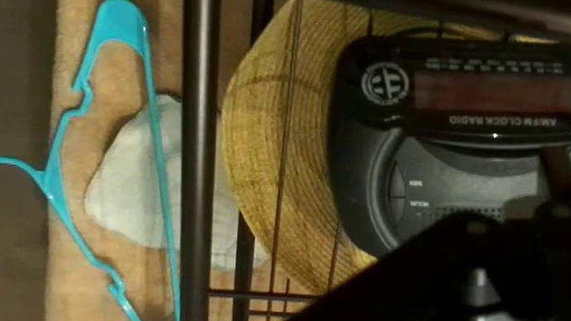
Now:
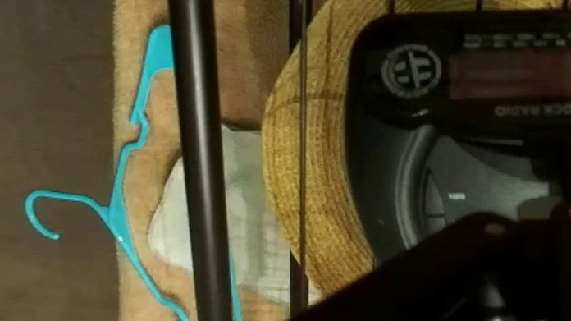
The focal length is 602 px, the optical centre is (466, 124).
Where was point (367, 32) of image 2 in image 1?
[349, 48]
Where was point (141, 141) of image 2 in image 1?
[83, 108]
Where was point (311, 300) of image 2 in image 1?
[258, 266]
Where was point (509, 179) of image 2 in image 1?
[457, 172]
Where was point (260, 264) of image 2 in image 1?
hidden
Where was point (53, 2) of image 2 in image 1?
out of view
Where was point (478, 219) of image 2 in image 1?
on the gripper
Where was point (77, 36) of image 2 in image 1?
out of view
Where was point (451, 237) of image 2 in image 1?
on the gripper
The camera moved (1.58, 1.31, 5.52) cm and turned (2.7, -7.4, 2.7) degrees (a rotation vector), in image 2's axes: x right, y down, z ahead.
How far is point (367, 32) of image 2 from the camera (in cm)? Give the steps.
Match in image 1: (349, 48)
Lens distortion: small
Without the rotation = (349, 48) rotated by (-2.7, 7.4, -2.7) degrees = (426, 81)
Shift in x = 426 − 367 = 59 px
Pixels from centre = 426 − 466 = -40 px
Depth = (focal length × move right − pixels from centre × move ahead) / shift = (602 × 1.58 − (-40) × 5.52) / 59 = (951.16 − (-220.8)) / 59 = 1171.96 / 59 = 19.9 cm
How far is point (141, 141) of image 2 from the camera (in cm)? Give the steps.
Match in image 1: (83, 108)
Lens distortion: small
Without the rotation = (83, 108) rotated by (-2.7, 7.4, -2.7) degrees = (185, 152)
Shift in x = 185 − 141 = 44 px
Pixels from centre = 185 − 466 = -281 px
Depth = (focal length × move right − pixels from centre × move ahead) / shift = (602 × 1.58 − (-281) × 5.52) / 44 = (951.16 − (-1551.12)) / 44 = 2502.28 / 44 = 56.9 cm
